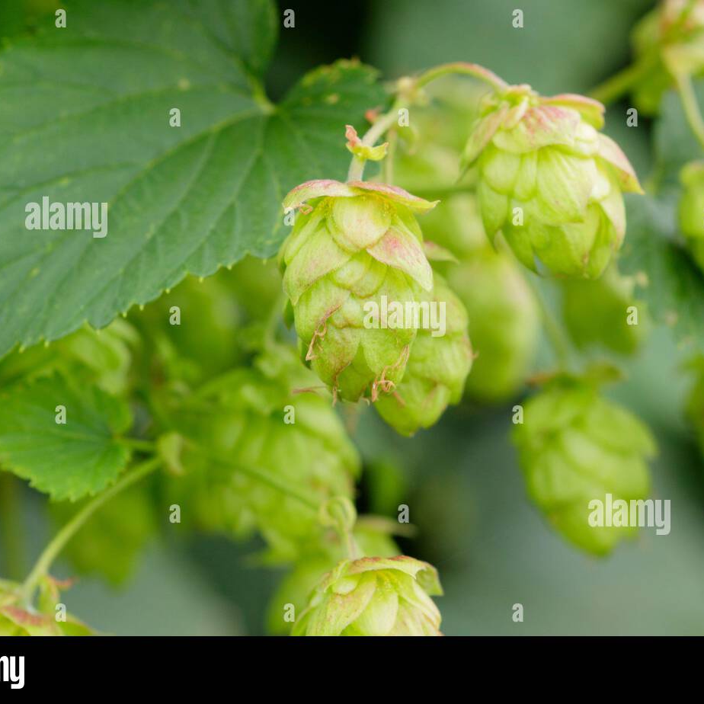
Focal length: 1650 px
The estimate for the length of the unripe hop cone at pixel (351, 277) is 1 inch.
